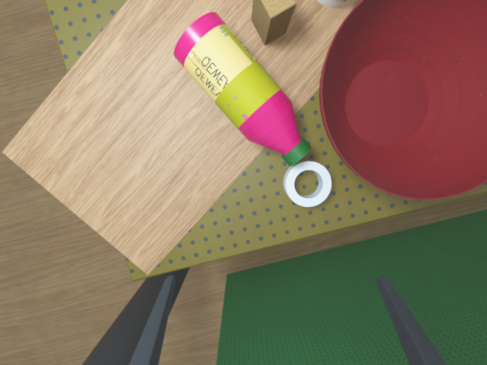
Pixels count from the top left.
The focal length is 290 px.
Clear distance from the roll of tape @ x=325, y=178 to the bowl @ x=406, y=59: 3 centimetres
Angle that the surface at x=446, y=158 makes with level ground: 56°
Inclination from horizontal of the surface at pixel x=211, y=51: 5°
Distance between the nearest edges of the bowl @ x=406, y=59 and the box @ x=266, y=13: 4 centimetres
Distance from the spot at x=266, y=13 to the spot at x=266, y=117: 9 centimetres
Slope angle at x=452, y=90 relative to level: 49°
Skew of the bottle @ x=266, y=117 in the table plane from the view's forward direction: 38°
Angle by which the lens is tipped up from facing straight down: 6°
